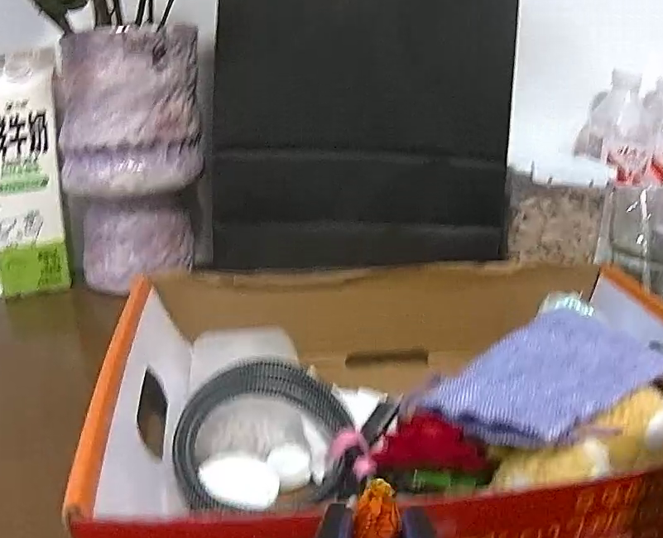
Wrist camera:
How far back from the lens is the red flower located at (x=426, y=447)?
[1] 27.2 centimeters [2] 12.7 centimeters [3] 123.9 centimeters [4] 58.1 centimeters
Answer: 1
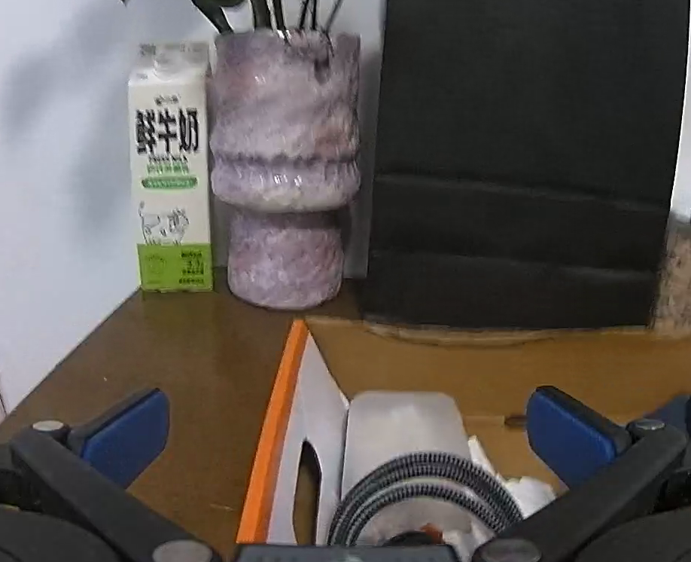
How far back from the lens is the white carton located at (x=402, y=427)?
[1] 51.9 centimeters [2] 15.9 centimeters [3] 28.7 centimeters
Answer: 3
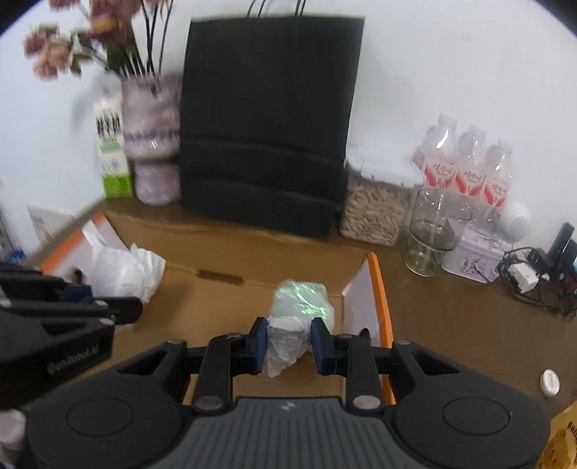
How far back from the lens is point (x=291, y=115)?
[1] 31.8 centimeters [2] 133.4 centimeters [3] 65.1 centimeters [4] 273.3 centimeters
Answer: 1
